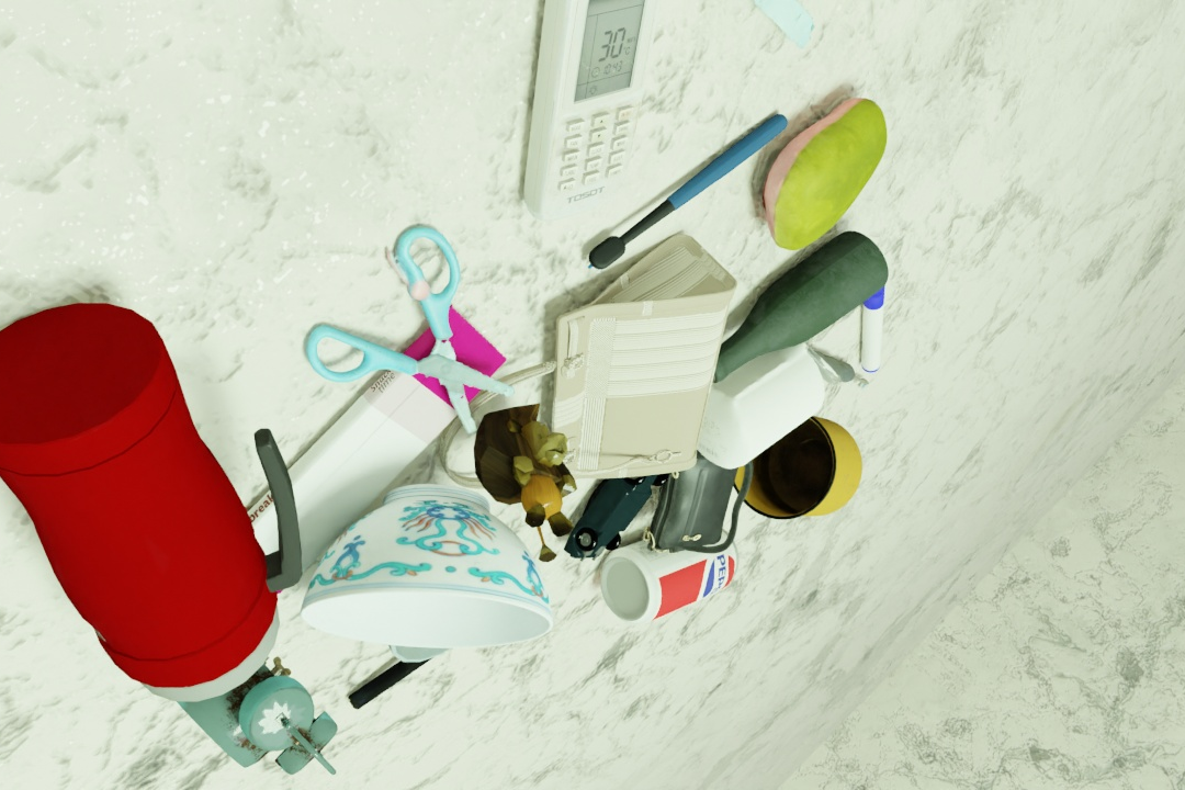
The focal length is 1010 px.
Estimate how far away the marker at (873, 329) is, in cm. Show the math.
Opposite edges: (874, 293), (869, 373)
Physical span across the line of sight ≈ 7.6 cm
Apparent span = √((874 − 869)² + (373 − 293)²) = 80 px
Depth = focal length × physical span / apparent span = 1010 × 7.6 / 80 = 96.0 cm
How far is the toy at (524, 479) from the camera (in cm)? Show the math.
Opposite edges: (484, 415), (571, 527)
Physical span across the line of sight ≈ 8.4 cm
Apparent span = √((571 − 484)² + (527 − 415)²) = 142 px
Depth = focal length × physical span / apparent span = 1010 × 8.4 / 142 = 59.7 cm
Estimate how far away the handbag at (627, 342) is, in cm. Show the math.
Opposite edges: (676, 233), (617, 478)
Physical span across the line of sight ≈ 16.8 cm
Apparent span = √((676 − 617)² + (478 − 233)²) = 252 px
Depth = focal length × physical span / apparent span = 1010 × 16.8 / 252 = 67.3 cm
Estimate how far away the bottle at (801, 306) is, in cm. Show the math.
Opposite edges: (715, 372), (885, 259)
Physical span across the line of sight ≈ 15.8 cm
Apparent span = √((885 − 715)² + (372 − 259)²) = 204 px
Depth = focal length × physical span / apparent span = 1010 × 15.8 / 204 = 78.2 cm
